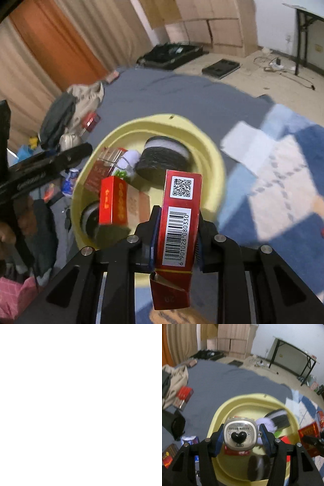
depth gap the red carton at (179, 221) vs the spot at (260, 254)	3.0 centimetres
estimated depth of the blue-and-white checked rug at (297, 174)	16.1 centimetres
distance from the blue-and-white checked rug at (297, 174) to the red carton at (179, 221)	19.9 centimetres
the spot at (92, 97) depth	48.5 centimetres
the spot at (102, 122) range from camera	43.1 centimetres
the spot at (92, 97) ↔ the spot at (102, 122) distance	14.2 centimetres
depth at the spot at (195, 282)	15.8 centimetres
